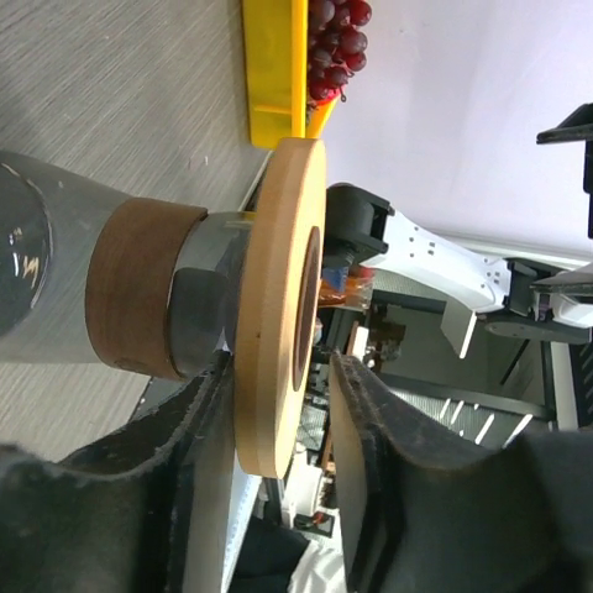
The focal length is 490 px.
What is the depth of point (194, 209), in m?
0.18
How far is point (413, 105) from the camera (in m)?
0.76
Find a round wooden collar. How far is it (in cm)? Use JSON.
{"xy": [278, 302], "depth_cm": 11.9}
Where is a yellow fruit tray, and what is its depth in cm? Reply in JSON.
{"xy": [276, 24], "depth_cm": 43.1}
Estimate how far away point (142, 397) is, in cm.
38.5
